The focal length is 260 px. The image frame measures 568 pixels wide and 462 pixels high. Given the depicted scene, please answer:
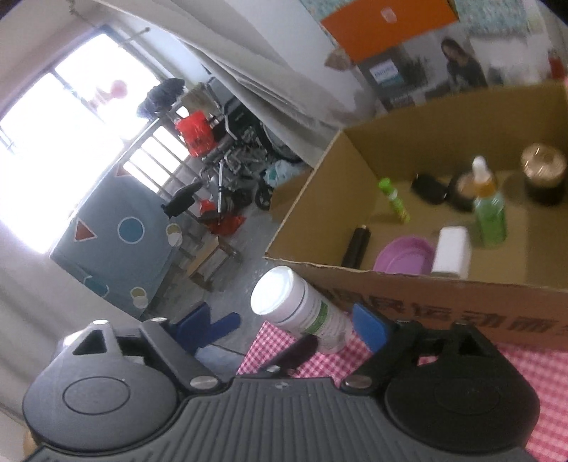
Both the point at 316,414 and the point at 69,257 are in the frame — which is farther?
the point at 69,257

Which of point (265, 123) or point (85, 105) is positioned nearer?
point (265, 123)

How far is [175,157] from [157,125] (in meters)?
0.324

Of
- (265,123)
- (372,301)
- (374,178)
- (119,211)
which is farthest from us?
(119,211)

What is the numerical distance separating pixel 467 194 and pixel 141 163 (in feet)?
7.029

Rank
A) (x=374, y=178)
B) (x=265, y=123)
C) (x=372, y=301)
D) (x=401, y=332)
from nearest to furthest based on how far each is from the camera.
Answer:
(x=401, y=332) → (x=372, y=301) → (x=374, y=178) → (x=265, y=123)

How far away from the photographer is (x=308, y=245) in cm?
28.9

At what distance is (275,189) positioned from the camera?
1.530m

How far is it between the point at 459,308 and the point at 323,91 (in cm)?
121.2

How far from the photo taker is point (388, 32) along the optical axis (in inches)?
23.64

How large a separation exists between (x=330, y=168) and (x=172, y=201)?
146.5 centimetres

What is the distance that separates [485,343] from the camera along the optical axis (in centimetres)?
6.5

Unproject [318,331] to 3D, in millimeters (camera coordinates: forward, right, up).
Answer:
(234, 33, -83)

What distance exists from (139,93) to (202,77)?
1.935 ft

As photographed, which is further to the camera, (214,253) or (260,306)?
(214,253)

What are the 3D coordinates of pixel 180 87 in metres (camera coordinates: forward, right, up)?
(1.590, -0.739, 1.112)

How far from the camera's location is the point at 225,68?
992 millimetres

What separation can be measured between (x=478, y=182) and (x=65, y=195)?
7.480 ft

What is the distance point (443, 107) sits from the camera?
219mm

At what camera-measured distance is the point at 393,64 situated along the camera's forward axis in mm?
696

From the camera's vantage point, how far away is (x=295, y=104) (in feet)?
3.527

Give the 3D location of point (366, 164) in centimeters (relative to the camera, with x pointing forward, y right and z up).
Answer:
(35.5, 12.1, 11.0)

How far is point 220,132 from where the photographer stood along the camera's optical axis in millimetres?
1686
